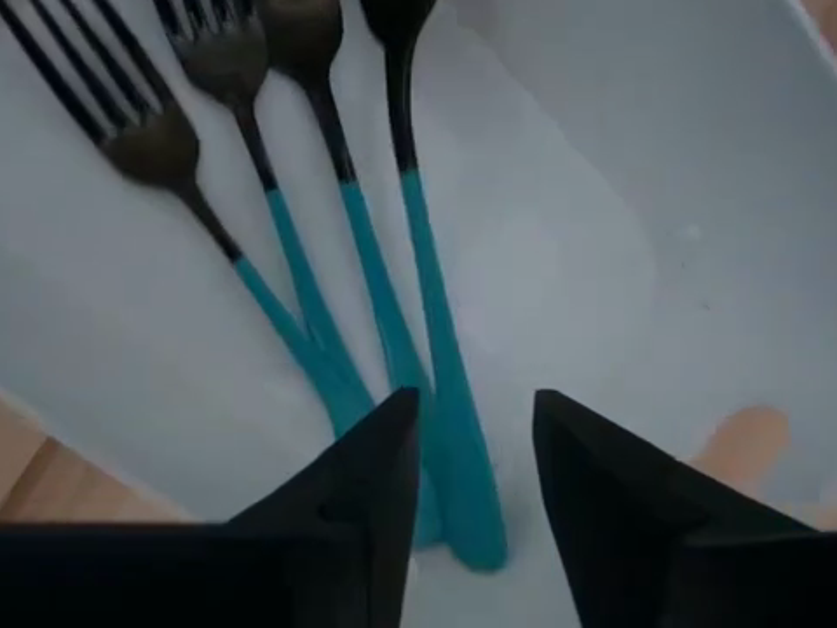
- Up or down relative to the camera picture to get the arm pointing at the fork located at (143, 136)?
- Up.
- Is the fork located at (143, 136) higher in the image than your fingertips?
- Yes.
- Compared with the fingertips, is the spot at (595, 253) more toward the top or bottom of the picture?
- Top.
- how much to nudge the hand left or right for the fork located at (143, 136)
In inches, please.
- Left by 3.1 in.
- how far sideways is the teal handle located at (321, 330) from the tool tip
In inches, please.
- Left by 1.6 in.
